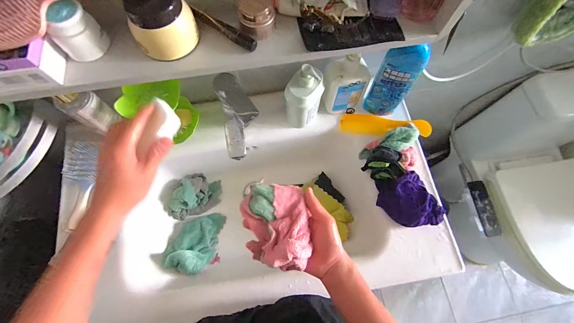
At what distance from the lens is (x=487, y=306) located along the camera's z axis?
122.5cm

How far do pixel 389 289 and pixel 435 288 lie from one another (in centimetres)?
21.2

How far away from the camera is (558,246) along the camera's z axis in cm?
107.0

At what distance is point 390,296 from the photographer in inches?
48.45

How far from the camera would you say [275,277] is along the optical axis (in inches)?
21.05

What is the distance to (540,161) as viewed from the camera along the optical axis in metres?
1.029

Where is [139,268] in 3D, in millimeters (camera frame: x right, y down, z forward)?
(-304, 219, 551)

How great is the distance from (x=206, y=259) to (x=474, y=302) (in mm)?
1271

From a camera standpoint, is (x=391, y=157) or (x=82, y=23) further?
(x=391, y=157)

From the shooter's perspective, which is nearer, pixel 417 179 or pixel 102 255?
pixel 102 255

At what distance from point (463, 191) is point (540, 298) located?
0.734 m

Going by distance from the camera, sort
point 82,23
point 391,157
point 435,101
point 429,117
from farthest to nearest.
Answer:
point 429,117, point 435,101, point 391,157, point 82,23

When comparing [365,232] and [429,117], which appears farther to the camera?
[429,117]

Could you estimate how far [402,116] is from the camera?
0.623m

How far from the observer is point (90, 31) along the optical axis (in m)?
0.344

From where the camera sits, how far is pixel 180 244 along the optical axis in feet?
1.999

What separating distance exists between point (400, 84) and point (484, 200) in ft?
2.317

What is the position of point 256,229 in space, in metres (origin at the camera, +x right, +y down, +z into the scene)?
(-0.048, 0.106, 0.420)

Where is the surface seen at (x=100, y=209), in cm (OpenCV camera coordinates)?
(-23.7, 6.2, 34.1)

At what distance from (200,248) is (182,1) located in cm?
49.5

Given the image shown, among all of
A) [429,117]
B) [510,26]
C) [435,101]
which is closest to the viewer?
[510,26]

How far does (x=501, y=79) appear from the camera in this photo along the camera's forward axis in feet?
2.534

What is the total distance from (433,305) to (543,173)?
72.3 centimetres
